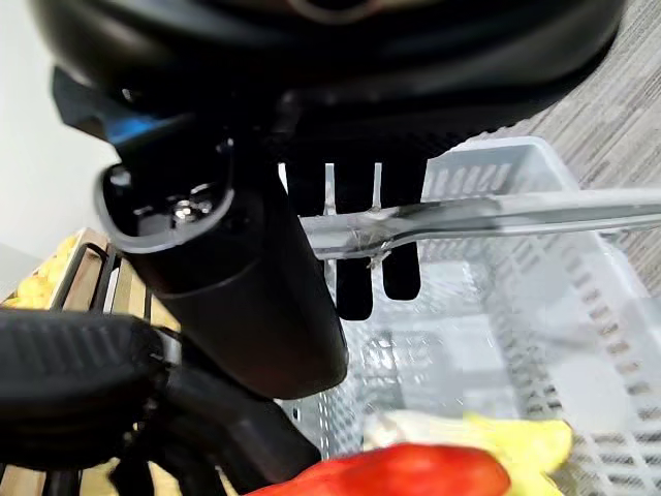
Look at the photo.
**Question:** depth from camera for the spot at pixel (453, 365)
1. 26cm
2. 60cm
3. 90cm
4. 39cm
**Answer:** 4.

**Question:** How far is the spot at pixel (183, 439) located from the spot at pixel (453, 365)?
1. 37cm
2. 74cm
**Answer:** 1.

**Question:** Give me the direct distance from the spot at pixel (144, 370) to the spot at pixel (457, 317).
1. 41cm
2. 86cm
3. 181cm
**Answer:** 1.

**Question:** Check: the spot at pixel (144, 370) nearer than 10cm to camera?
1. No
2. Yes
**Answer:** 2.

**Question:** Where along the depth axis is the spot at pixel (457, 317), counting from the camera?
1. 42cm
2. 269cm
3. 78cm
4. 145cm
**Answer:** 1.

